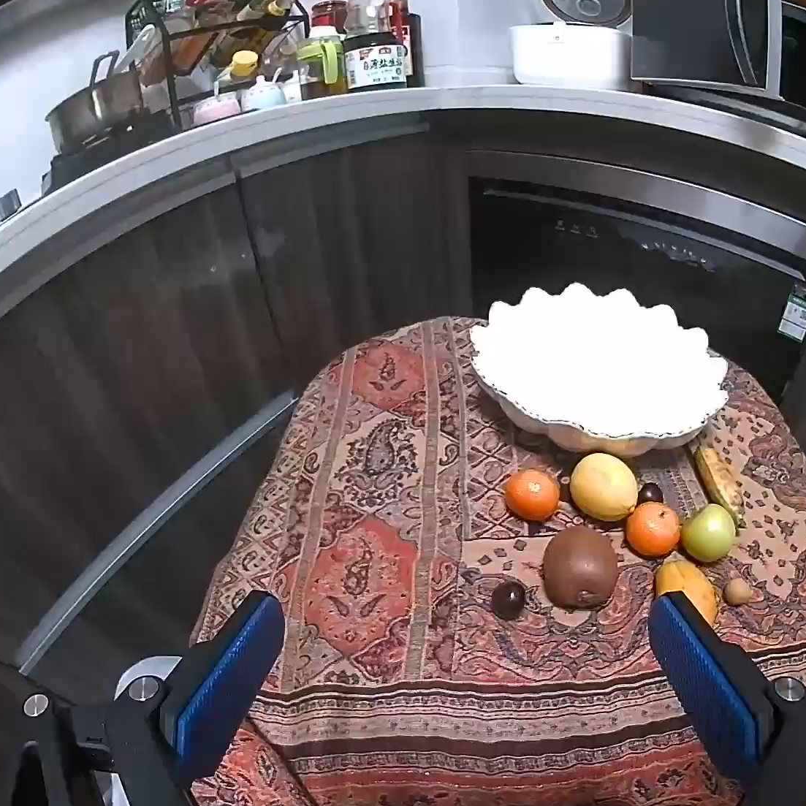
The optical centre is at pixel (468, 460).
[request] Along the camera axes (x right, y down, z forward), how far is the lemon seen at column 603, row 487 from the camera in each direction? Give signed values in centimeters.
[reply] (11.3, 1.5, 35.8)
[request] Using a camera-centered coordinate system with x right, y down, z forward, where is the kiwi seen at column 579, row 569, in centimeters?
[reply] (8.1, 7.2, 30.9)
